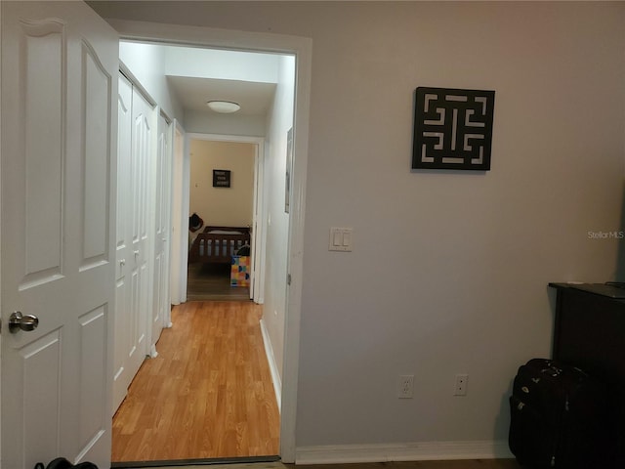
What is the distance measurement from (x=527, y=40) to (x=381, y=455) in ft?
6.96

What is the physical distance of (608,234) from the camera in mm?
2078

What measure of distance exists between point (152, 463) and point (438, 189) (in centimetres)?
186

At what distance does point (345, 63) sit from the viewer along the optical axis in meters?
1.88

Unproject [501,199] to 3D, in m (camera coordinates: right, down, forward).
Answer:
(0.92, -0.17, 2.01)

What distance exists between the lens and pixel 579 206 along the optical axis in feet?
6.75

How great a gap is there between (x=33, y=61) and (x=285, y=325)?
1397mm

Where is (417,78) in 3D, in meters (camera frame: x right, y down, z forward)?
(0.49, -0.72, 1.93)

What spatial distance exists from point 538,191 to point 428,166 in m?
0.58

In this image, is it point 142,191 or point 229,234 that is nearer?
point 142,191

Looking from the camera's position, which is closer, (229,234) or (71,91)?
(71,91)

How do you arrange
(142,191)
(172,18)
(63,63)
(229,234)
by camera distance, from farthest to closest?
(229,234), (142,191), (172,18), (63,63)

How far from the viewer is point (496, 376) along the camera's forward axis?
2.08 metres

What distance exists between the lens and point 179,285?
4.93 meters

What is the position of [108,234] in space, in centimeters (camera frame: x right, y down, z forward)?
(-86, 0, 175)

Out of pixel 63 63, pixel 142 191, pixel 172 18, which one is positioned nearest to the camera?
pixel 63 63

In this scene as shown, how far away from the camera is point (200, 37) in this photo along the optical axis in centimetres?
181

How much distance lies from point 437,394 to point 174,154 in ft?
10.7

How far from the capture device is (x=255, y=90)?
3770 millimetres

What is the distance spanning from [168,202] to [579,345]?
3422 mm

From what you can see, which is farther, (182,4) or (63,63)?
(182,4)

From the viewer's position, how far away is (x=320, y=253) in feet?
6.40

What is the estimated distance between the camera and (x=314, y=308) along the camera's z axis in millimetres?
1963
